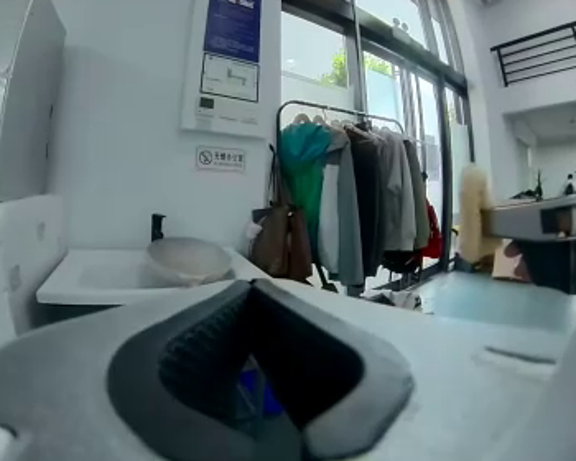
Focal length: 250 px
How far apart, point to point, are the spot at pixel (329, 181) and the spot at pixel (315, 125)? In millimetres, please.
It's about 303 millimetres.
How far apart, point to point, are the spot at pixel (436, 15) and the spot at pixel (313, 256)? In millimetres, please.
It's about 4443 millimetres.
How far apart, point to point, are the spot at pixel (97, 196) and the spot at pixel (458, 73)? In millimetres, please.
It's about 4601 millimetres.
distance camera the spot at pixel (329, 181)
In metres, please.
1.173 metres.
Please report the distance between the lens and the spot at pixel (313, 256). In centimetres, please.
I'd estimate 129.4 centimetres.
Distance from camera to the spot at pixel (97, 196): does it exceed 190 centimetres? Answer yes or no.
No
